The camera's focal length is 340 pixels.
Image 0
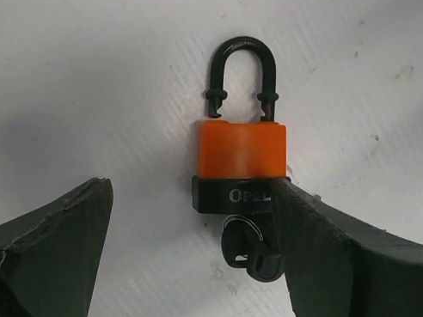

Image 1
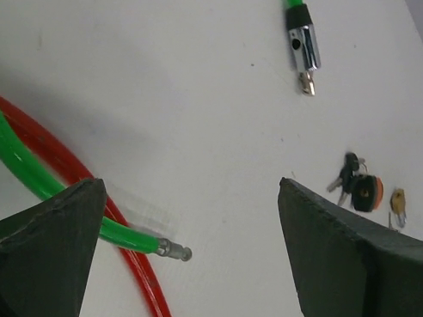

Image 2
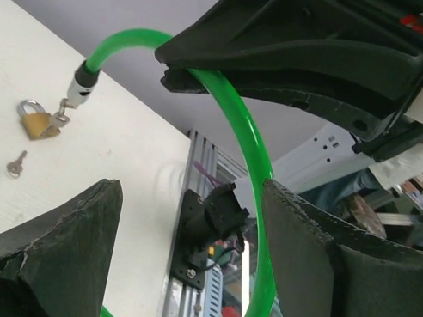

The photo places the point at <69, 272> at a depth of 8.8 cm.
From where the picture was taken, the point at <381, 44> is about 15.2 cm away.
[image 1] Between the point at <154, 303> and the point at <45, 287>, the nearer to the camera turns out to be the point at <45, 287>.
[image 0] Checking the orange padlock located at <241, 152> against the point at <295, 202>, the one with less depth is the point at <295, 202>.
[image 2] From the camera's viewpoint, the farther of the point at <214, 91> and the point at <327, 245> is the point at <214, 91>.
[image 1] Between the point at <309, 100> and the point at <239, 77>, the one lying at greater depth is the point at <309, 100>.
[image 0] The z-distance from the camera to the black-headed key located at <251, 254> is 16.1 cm.
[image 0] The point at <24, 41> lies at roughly 14.5 cm from the camera.
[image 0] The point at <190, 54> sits 16.2 cm from the camera.
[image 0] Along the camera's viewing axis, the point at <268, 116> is 16.6 cm out.
